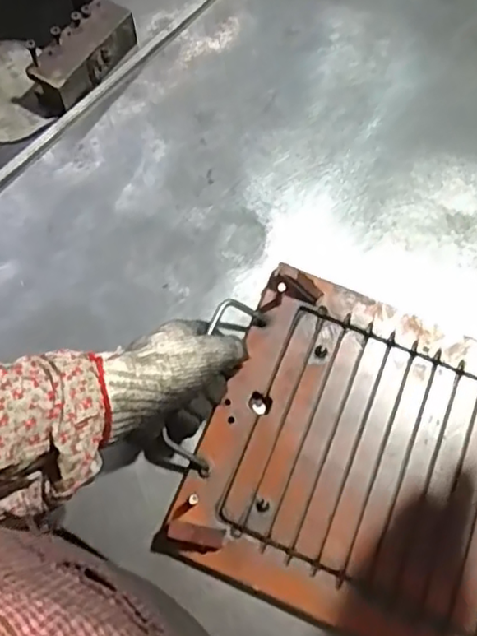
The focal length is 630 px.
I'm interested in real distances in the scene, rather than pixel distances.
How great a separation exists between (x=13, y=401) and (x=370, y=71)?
1.637ft

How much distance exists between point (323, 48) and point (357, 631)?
54.7cm

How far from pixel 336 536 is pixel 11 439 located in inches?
10.20

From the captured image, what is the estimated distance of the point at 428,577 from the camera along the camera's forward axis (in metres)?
0.494

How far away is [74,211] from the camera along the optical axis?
592 millimetres

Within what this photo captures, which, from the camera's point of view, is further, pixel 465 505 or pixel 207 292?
pixel 207 292

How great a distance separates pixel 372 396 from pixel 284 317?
0.098m

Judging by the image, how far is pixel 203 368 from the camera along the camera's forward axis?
0.465m

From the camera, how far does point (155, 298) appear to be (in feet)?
1.853

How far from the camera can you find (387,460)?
0.515m

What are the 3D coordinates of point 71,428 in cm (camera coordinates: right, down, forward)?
(-10.1, 6.6, 38.8)

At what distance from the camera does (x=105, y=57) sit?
0.632m

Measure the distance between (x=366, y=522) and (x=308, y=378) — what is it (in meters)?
0.117

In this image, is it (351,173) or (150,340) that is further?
(351,173)

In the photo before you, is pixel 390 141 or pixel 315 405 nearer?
pixel 315 405

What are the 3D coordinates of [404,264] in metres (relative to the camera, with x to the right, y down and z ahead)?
(0.153, -0.050, 0.580)

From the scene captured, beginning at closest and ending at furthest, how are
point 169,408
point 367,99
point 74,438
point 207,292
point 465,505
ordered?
point 74,438 < point 169,408 < point 465,505 < point 207,292 < point 367,99

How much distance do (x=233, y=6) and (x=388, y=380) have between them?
0.470 m

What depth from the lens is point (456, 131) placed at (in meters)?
0.630

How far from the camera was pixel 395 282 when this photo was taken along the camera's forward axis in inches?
22.45

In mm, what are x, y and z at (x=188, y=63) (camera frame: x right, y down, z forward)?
(-55, -278, 663)

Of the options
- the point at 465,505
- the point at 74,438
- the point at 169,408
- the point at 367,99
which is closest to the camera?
the point at 74,438

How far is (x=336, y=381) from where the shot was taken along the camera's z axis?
533 mm
